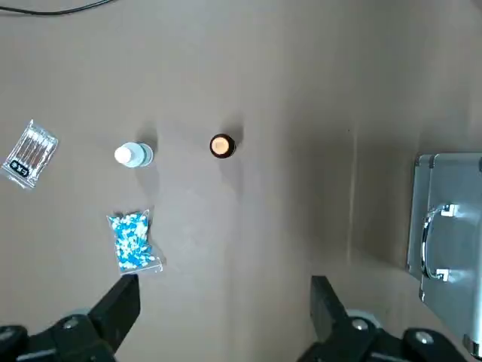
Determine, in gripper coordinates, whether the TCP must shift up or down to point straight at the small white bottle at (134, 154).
up
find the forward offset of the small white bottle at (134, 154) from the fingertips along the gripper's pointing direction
approx. 0.37 m
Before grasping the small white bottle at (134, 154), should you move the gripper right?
no
